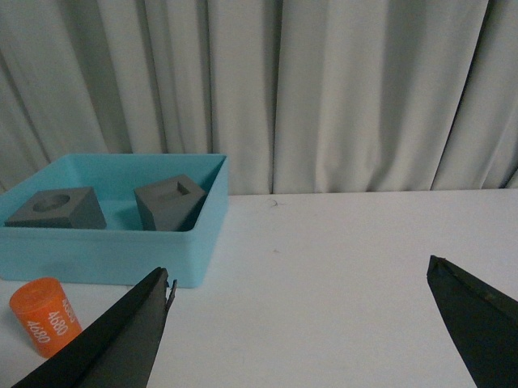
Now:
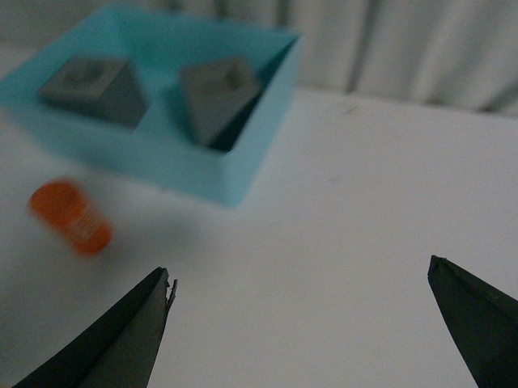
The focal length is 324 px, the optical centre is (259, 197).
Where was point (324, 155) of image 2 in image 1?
[263, 238]
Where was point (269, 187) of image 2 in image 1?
[224, 268]
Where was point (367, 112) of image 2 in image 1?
[287, 205]
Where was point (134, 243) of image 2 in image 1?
hidden
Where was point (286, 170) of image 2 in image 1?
[234, 254]
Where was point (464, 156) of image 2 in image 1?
[364, 221]
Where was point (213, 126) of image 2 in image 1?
[171, 222]
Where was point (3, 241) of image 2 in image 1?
out of view
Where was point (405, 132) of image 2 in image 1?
[319, 213]
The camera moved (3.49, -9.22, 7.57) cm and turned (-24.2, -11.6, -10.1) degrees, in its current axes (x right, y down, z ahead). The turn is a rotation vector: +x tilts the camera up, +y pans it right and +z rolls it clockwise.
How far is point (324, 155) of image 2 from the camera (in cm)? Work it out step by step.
Match in image 1: (263, 238)
Lens distortion: small
With the camera's turn undone = (263, 238) rotated by (24.2, 11.6, 10.1) degrees = (337, 104)
Parallax in y = 104 − 155 = -51 px
Pixels from centre = 104 − 197 = -93 px
Depth = (focal length × move down − pixels from centre × move ahead) / parallax = (324 × (-9.22) − (-93) × 7.57) / (-51) = (-2987.28 − (-704.01)) / (-51) = -2283.27 / (-51) = 44.8 cm
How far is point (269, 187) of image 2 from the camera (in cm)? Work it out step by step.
Match in image 1: (224, 268)
Lens distortion: small
With the camera's turn undone = (224, 268) rotated by (24.2, 11.6, 10.1) degrees = (291, 128)
Parallax in y = 128 − 187 = -59 px
Pixels from centre = 128 − 197 = -69 px
Depth = (focal length × move down − pixels from centre × move ahead) / parallax = (324 × (-9.22) − (-69) × 7.57) / (-59) = (-2987.28 − (-522.33)) / (-59) = -2464.95 / (-59) = 41.8 cm
